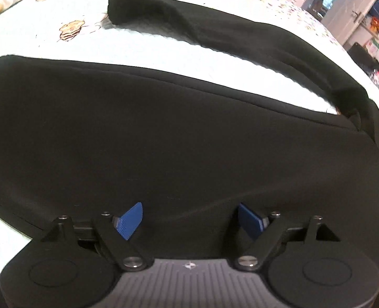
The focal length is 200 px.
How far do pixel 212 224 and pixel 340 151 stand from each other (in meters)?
0.22

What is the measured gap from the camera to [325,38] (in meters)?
0.69

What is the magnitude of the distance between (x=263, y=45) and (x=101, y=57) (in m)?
0.28

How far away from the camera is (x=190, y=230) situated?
143 millimetres

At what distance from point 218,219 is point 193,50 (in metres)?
0.23

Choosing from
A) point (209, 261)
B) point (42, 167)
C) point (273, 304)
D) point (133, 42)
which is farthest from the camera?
point (133, 42)

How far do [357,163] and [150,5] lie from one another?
406 millimetres

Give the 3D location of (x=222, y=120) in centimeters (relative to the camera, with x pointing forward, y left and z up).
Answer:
(18.7, -3.2, 3.3)

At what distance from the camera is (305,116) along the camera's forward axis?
0.739 ft

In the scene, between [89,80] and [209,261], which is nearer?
[209,261]

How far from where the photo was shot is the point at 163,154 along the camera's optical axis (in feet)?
0.53

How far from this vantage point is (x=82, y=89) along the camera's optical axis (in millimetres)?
165

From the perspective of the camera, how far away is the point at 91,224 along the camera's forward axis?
0.09 metres

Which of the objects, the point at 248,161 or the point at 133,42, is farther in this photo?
the point at 133,42

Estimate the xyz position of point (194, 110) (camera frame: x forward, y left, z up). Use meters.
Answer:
(0.183, -0.005, 0.041)

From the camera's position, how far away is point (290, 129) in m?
0.21

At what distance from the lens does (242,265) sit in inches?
2.28

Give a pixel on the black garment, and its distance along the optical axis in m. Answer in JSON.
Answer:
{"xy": [166, 137], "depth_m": 0.167}
